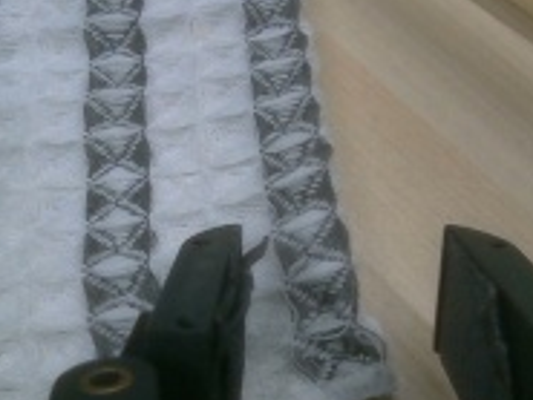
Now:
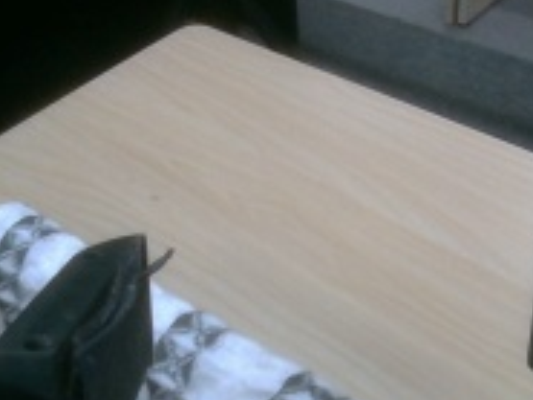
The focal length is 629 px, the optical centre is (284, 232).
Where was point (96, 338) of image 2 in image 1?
on the gripper
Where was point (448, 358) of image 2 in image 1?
out of view
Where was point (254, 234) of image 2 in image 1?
out of view
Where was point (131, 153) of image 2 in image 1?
out of view
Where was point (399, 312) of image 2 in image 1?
out of view
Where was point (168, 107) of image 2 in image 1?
out of view
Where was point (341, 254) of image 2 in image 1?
out of view
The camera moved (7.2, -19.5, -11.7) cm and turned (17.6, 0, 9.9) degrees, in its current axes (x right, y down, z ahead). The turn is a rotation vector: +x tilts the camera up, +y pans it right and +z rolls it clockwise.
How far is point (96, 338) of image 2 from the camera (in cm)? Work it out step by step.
In image 1: it moves with the camera, so can't triangulate
Estimated depth ≈ 7.5 cm
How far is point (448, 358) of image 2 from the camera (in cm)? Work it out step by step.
In image 1: out of view, so can't triangulate
Estimated depth ≈ 36.2 cm
